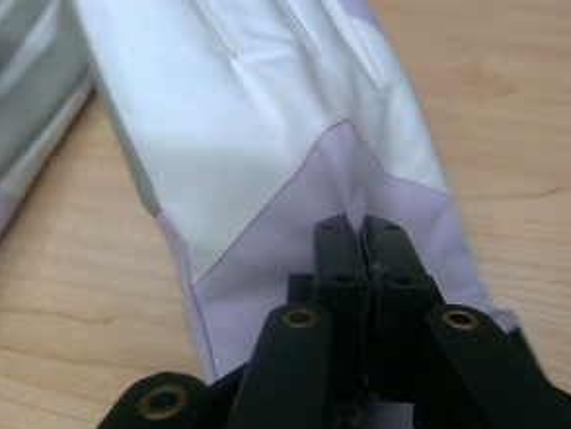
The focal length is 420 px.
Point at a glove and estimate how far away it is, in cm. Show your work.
Location: (254, 88)
Endpoints: (155, 216), (420, 118)
Span in pixels = √((420 − 155)² + (216 − 118)²) = 283 px
Actual span ≈ 11.4 cm
Depth = focal length × actual span / span in pixels = 420 × 11.4 / 283 = 16.9 cm
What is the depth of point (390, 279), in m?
0.081
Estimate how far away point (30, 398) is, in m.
0.148
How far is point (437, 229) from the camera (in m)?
0.168
